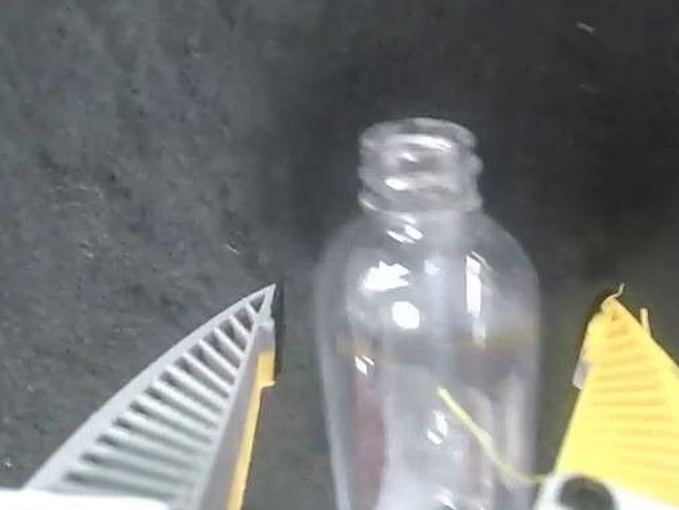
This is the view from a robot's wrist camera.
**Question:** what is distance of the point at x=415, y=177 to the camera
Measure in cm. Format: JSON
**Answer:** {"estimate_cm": 11.4}

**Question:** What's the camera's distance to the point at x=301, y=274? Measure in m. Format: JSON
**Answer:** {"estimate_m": 0.134}

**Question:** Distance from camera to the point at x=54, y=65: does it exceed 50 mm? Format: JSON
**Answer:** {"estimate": true}

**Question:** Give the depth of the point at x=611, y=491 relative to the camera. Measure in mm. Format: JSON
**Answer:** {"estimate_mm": 79}

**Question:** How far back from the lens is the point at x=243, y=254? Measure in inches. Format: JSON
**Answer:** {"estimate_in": 5.2}

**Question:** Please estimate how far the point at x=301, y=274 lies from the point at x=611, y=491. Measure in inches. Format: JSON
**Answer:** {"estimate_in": 2.9}

